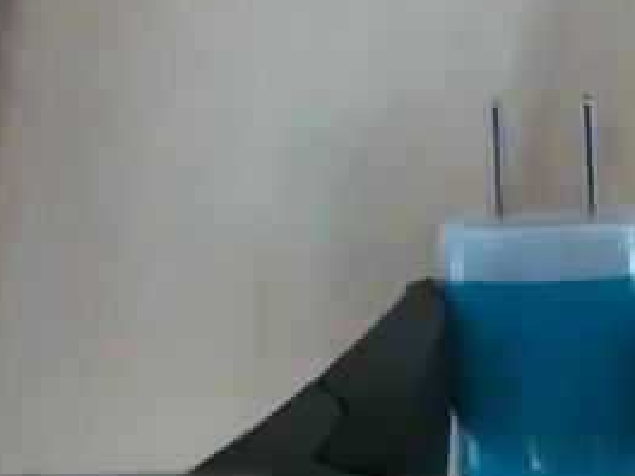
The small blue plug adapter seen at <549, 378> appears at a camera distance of 9.2 cm.
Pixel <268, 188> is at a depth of 13.7 cm.
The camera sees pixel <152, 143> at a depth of 14.0 cm.
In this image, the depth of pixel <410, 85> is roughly 13.0 cm.
